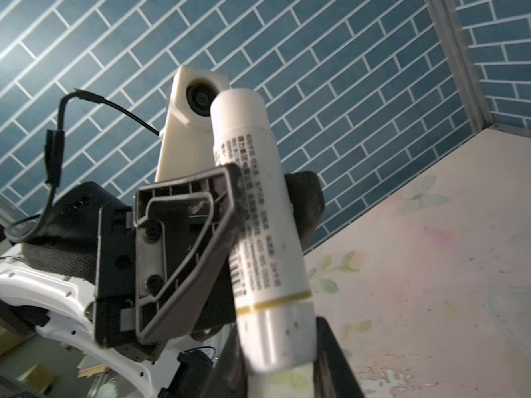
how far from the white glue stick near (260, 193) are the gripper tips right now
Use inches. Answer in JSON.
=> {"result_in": 1.8}
